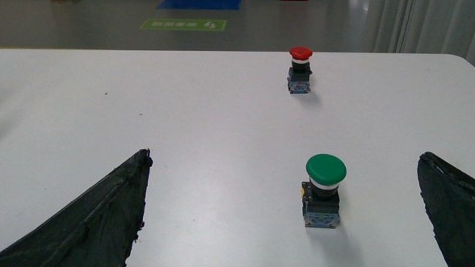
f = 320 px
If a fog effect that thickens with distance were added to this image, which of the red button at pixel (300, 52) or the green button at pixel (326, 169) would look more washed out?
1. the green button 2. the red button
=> 2.
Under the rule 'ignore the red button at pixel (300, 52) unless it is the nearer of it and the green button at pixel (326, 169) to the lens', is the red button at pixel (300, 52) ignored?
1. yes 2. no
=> 1.
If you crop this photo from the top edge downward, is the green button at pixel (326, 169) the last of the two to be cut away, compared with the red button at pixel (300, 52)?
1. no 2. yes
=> 2.
